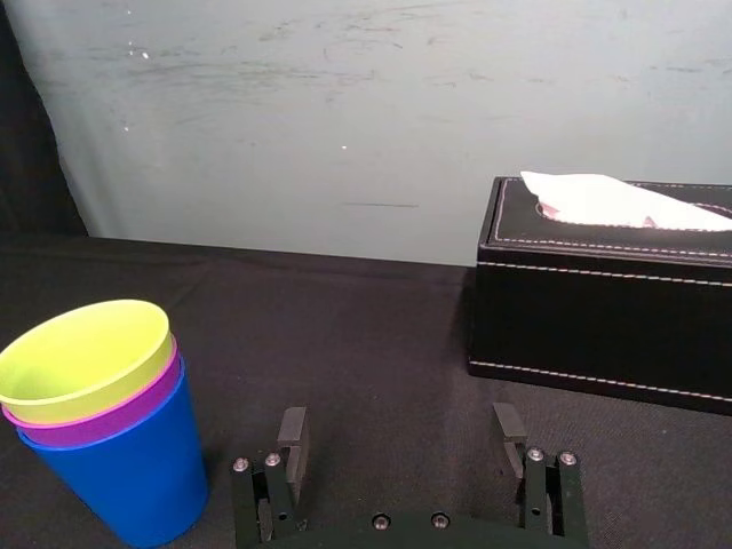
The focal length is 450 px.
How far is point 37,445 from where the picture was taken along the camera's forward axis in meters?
0.161

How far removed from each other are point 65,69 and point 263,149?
0.373 meters

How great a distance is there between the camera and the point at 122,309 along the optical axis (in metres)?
0.201

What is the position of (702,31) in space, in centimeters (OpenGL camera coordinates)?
(36.3, 27.4, -48.9)

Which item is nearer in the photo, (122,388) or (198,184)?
(122,388)

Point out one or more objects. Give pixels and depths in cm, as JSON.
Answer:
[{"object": "black tissue box", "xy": [606, 292], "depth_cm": 24.0}]

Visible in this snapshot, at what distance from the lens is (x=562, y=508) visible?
136mm

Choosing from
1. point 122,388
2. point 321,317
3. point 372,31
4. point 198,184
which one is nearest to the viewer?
point 122,388

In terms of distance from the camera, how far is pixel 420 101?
1.996ft

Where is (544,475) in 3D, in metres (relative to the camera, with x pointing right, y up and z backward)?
(0.057, -0.063, -0.145)

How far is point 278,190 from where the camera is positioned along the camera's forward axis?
0.743 metres

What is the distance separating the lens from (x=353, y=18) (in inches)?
22.92

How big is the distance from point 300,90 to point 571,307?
1.764 ft

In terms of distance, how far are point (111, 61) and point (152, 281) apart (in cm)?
49.7

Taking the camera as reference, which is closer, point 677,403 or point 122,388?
point 122,388

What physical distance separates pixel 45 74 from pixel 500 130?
767 mm

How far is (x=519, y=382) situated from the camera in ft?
0.945

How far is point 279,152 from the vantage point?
0.709 m
